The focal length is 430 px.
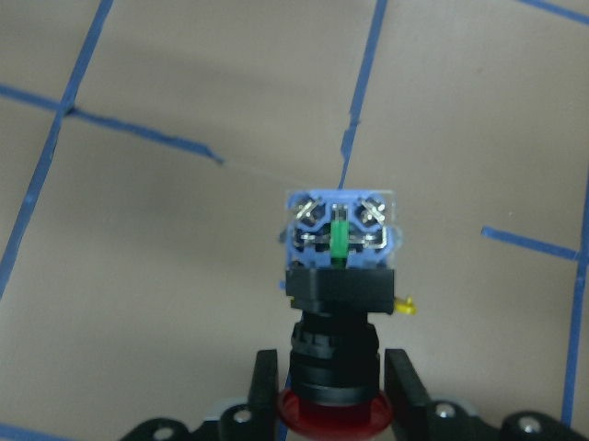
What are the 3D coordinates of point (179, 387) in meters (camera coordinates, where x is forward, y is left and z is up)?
(0.334, 0.092, -0.129)

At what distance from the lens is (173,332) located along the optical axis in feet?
1.115

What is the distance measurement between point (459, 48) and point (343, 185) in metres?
0.185

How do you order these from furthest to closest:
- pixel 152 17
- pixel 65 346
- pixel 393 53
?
pixel 393 53
pixel 152 17
pixel 65 346

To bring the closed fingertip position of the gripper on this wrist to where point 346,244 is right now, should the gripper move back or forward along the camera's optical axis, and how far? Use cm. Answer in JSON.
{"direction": "back", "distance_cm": 2.8}

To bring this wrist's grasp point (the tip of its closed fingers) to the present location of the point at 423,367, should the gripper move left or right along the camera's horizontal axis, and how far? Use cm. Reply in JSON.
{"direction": "right", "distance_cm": 9.5}

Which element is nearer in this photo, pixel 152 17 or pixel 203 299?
pixel 203 299

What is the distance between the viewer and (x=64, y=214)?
0.344 m

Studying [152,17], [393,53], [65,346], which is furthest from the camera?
[393,53]

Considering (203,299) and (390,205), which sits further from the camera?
(390,205)

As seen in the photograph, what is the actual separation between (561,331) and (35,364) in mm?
440

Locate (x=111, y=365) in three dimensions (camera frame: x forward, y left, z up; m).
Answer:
(0.330, 0.143, -0.111)

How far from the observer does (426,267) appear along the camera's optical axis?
1.231 feet

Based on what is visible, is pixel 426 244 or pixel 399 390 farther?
pixel 426 244

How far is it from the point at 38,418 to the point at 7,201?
169 mm

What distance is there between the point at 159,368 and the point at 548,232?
0.362 metres

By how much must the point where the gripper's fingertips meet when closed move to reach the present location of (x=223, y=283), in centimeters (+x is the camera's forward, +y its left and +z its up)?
(19.1, 7.3, 0.7)

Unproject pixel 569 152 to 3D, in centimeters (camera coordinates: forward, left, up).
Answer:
(41.3, -26.4, 6.7)

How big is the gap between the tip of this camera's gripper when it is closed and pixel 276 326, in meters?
0.195

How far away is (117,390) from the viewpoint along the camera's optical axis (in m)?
0.328

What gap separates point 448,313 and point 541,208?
13.8 cm

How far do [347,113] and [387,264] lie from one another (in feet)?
0.922

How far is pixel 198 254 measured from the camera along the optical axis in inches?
13.87

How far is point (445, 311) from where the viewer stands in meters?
0.371

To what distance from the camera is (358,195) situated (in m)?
0.136

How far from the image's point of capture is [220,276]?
0.352 m

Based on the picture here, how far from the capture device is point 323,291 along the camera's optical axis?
0.131 metres
